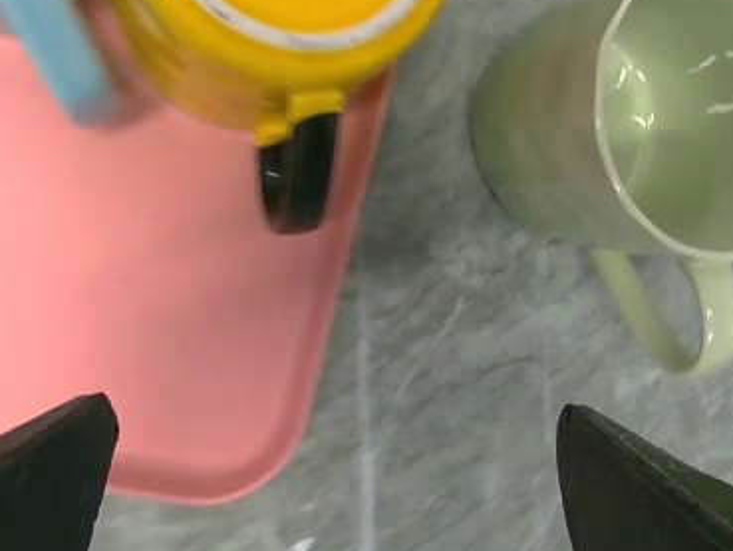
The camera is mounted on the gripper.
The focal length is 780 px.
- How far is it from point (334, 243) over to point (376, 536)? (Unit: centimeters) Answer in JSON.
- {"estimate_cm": 11.2}
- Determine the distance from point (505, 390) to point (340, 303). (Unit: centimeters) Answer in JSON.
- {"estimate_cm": 7.5}
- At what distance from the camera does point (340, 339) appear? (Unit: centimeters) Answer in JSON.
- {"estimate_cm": 28.0}
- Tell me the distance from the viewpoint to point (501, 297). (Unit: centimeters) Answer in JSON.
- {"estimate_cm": 29.7}
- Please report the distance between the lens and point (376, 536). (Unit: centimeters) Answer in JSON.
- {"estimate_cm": 29.0}
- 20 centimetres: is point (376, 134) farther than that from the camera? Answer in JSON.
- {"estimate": true}
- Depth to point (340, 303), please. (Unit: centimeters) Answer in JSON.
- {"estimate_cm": 27.9}
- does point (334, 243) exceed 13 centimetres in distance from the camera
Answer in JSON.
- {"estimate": true}
